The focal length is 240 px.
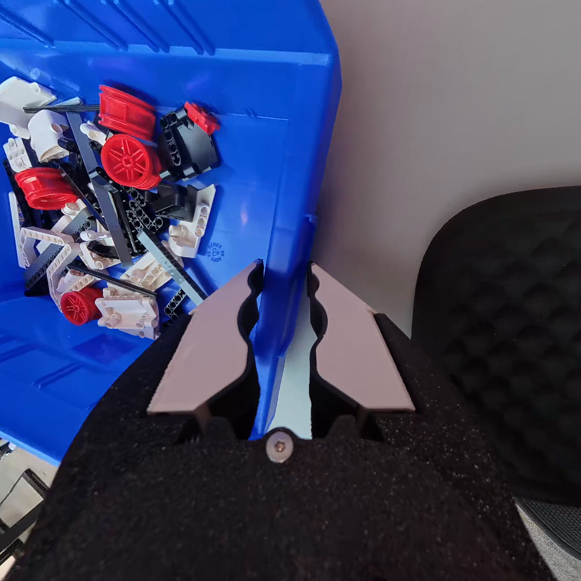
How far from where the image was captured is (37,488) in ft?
5.801

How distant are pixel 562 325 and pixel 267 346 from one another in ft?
0.499

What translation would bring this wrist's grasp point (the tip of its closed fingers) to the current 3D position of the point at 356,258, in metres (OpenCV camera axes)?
(0.044, -0.007, 0.009)

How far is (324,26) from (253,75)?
4.1 cm

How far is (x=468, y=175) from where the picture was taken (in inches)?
5.30

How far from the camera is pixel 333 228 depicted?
16.1cm

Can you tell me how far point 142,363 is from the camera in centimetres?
7.4

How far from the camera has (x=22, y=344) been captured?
18.7cm

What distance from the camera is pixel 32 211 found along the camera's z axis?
0.693 ft

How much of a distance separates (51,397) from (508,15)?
1.069ft

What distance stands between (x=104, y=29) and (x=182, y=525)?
0.600 feet

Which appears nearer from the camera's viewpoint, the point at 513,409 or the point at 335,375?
the point at 335,375

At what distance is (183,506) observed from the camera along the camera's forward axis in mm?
43

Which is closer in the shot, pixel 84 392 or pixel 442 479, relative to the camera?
pixel 442 479

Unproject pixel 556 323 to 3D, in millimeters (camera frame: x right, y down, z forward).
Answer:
(135, 17, 123)

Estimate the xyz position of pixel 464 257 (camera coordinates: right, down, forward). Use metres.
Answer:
(0.092, -0.017, 0.129)

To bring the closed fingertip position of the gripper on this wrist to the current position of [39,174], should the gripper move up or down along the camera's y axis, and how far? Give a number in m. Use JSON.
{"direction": "up", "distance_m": 0.070}

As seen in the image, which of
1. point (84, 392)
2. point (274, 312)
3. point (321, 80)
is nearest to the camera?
point (321, 80)

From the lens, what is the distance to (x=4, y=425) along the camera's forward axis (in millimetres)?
138

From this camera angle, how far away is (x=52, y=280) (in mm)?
218

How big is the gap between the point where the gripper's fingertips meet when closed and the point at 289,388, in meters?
0.107

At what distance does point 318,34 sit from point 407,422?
5.14 inches

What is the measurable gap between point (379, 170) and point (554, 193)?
0.083 metres

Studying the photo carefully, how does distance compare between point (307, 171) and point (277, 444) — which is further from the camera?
point (307, 171)

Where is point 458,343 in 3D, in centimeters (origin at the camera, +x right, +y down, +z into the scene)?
(9.5, 3.0, 13.8)

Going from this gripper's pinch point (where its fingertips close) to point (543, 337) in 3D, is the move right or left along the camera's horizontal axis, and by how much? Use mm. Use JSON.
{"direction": "right", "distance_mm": 131}

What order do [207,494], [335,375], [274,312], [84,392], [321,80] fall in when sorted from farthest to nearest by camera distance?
[84,392] → [274,312] → [321,80] → [335,375] → [207,494]
